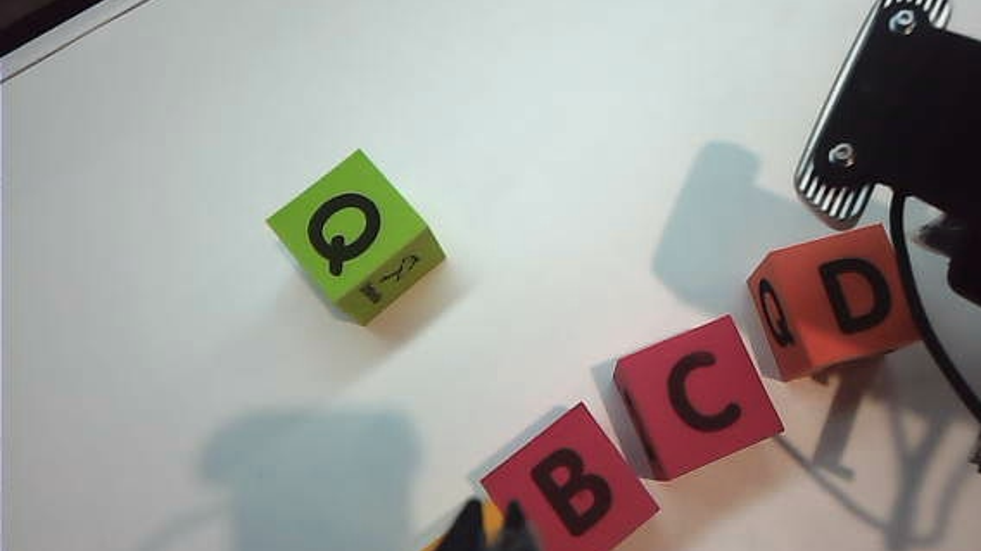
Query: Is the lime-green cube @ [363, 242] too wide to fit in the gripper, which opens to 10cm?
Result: no
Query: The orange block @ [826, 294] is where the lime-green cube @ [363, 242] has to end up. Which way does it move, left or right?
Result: right
